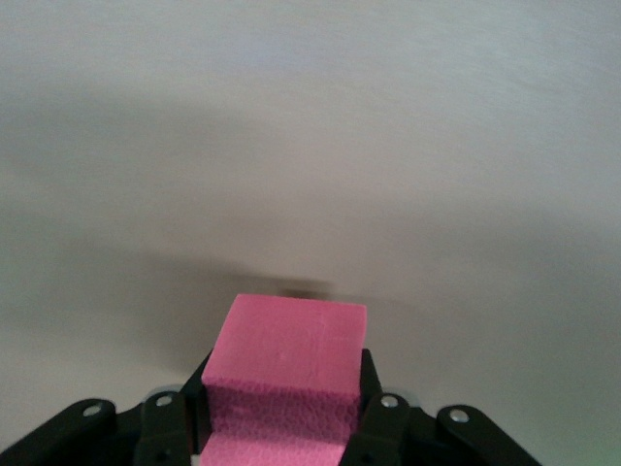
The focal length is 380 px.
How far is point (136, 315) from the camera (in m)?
0.212
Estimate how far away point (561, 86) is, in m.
0.166
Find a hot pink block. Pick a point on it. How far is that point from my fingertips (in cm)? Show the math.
Where the fingertips would meet: at (289, 379), depth: about 16.4 cm
Hot pink block: at (281, 376), depth: about 12.7 cm
Forward = object depth - fingertip depth = 12.7 - 16.4 = -3.7 cm
Right of the fingertips: about 0.0 cm
Down from the fingertips: about -1.5 cm
Total distance = sqrt(forward^2 + right^2 + down^2) = sqrt((-3.7)^2 + 0.0^2 + (-1.5)^2) = 4.0 cm
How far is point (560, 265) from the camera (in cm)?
19.8
